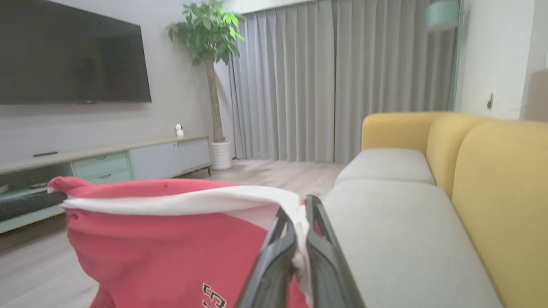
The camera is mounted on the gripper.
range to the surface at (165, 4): 3.13 meters
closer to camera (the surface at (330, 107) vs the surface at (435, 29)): the surface at (435, 29)
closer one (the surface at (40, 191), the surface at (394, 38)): the surface at (40, 191)
